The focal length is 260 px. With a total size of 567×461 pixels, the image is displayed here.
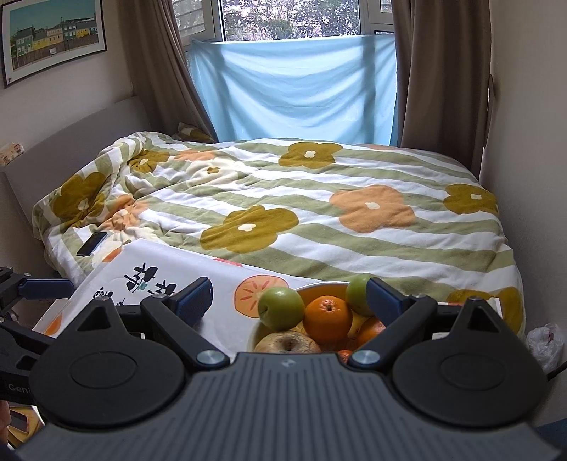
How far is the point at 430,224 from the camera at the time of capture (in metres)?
0.743

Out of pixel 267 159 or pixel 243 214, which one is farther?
pixel 267 159

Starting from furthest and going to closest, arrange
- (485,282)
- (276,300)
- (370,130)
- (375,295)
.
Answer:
(370,130), (485,282), (276,300), (375,295)

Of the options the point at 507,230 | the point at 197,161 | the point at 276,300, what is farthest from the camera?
the point at 197,161

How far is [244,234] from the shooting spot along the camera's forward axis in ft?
2.576

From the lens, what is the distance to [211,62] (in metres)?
1.457

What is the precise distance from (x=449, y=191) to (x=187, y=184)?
108.2 cm

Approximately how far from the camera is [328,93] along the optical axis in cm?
141.1

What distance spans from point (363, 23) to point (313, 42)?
1.019ft

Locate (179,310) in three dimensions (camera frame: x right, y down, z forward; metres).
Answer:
(-0.041, 0.036, 0.092)

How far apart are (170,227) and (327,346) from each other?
75.8cm

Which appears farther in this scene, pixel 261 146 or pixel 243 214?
pixel 261 146

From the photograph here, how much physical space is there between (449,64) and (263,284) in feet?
4.319

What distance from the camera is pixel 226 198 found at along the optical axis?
0.996 m

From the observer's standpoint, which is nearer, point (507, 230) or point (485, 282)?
point (485, 282)

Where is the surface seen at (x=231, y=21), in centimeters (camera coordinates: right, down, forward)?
(-34.4, -123.1, 129.5)

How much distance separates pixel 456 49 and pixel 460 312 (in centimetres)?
141.0

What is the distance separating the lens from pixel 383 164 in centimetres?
104.7

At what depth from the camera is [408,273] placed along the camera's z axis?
1.958 feet

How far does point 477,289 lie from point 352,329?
0.451 meters

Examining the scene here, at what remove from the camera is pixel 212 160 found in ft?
4.017

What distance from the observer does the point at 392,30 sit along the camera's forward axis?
1.080 meters

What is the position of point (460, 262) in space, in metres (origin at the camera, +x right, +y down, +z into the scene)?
(0.465, 0.120, 0.590)
